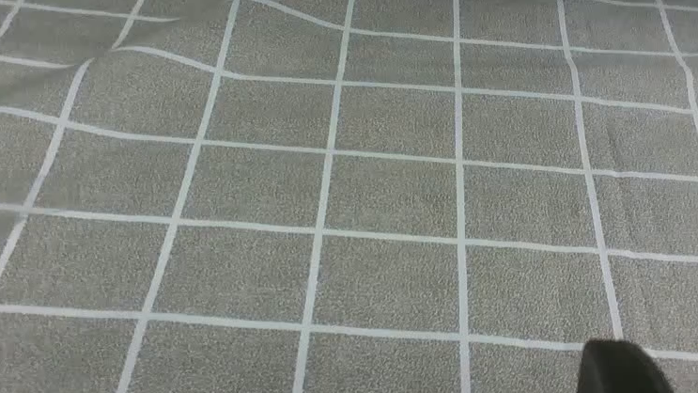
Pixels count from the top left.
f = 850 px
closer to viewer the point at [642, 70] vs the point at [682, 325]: the point at [682, 325]
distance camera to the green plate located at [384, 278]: green plate not visible
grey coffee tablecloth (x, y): [337, 176]
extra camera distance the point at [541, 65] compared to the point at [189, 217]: 2.7 in
